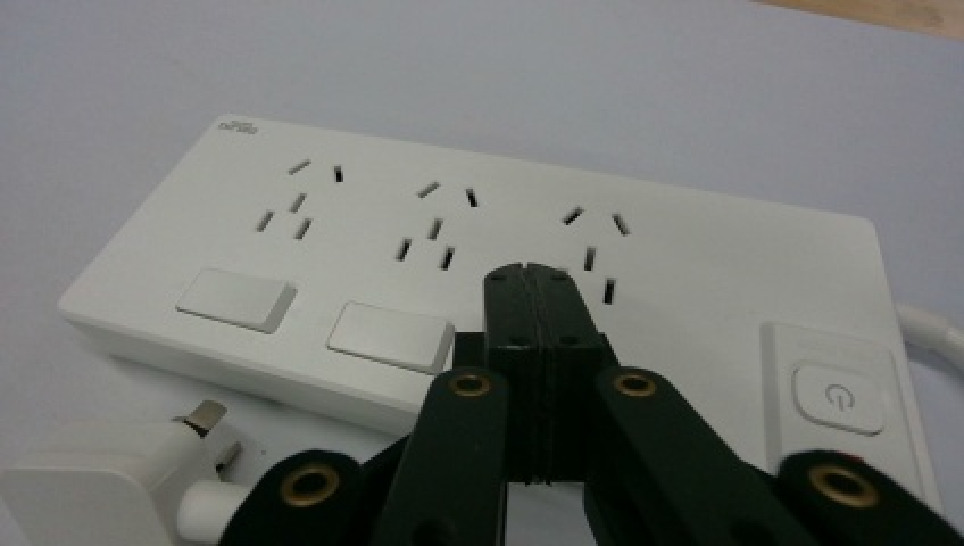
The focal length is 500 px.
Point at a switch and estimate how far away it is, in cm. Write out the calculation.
Location: (383, 340)
Edge pixels: (384, 363), (397, 310)
Size in pixels = sqrt((397 - 384)^2 + (363 - 310)^2) = 55 px
Physical size: about 1.4 cm
Depth = focal length * physical size / size in pixels = 500 * 1.4 / 55 = 12.7 cm
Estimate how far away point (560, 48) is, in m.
0.233
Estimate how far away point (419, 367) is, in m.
0.116
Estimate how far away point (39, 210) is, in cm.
18.4
